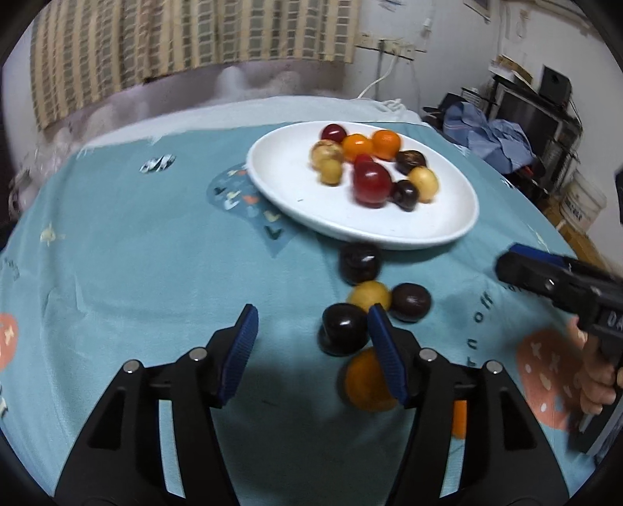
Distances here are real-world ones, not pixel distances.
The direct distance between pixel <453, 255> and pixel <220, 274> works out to 19.8 centimetres.
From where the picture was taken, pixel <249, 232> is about 18.9 centimetres away.
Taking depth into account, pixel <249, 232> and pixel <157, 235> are 8.7 centimetres apart.
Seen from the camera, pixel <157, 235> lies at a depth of 18.1 centimetres.
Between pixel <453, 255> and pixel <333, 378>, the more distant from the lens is pixel <453, 255>.
